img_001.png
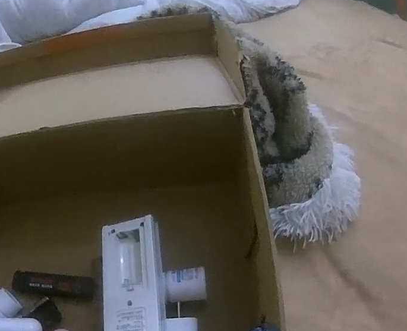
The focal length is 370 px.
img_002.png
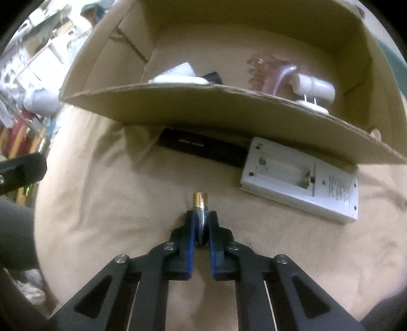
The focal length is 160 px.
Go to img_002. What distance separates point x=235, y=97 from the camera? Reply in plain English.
Approximately 6.9 cm.

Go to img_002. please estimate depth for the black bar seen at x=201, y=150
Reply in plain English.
Somewhere near 12.9 cm.

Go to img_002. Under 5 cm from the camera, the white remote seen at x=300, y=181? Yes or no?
No

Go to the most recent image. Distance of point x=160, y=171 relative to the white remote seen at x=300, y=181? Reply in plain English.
Estimated: 11.6 cm.

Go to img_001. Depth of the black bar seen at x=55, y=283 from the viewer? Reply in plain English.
28.6 cm.

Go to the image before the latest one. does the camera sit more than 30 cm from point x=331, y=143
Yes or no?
Yes

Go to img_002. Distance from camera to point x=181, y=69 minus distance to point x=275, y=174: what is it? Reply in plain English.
By about 2.4 cm.

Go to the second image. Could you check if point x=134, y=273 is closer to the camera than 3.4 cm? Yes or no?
No

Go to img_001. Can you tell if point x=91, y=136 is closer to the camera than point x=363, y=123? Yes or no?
Yes

